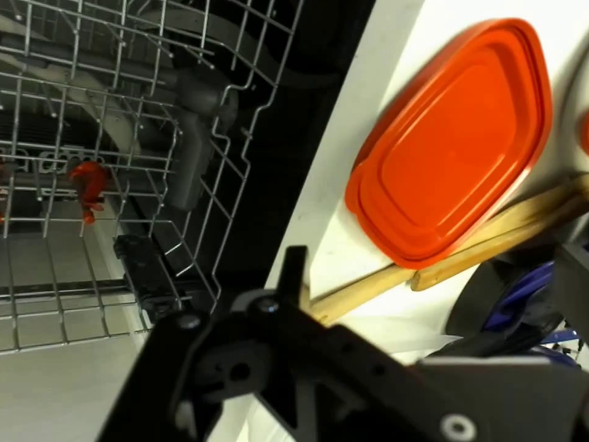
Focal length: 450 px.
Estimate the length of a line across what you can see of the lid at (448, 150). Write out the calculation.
Physical size ≈ 15.9 cm
Edge pixels: (372, 240), (539, 44)
Size in pixels = √((539 − 372)² + (240 − 44)²) = 257 px
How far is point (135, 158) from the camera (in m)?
0.59
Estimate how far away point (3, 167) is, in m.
0.50
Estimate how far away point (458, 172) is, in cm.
33.3
